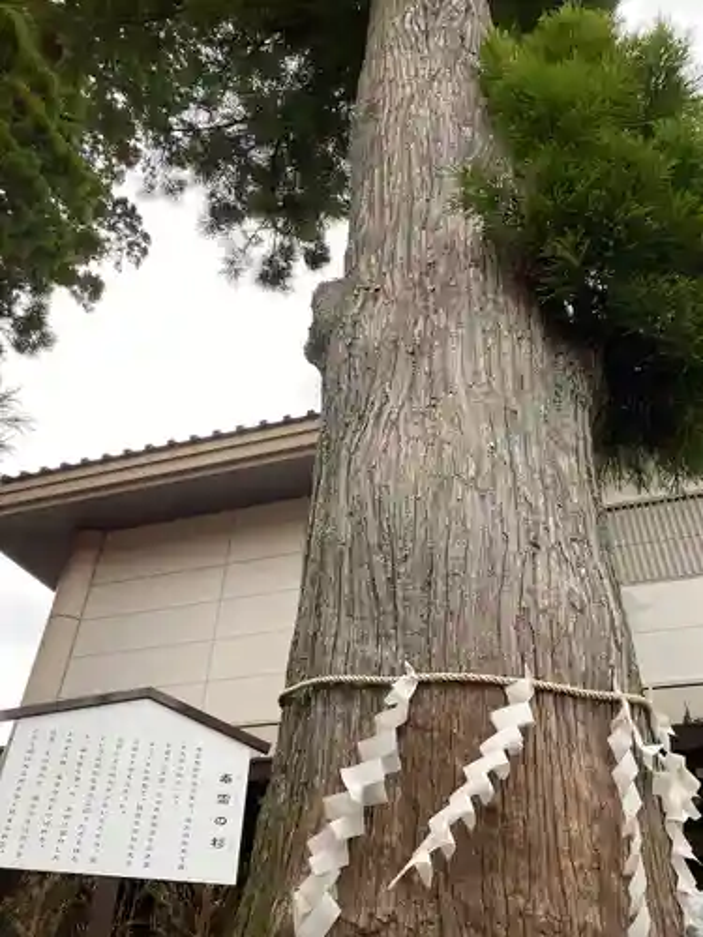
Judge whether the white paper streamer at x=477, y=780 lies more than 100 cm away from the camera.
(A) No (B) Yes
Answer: B
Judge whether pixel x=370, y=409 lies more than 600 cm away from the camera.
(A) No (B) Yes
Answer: A
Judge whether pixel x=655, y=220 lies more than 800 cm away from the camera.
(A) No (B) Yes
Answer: A
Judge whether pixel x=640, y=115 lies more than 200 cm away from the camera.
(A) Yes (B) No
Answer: A
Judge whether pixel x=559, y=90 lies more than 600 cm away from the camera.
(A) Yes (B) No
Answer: B
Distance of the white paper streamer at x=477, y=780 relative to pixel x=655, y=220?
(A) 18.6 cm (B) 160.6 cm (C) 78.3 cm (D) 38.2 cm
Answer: B
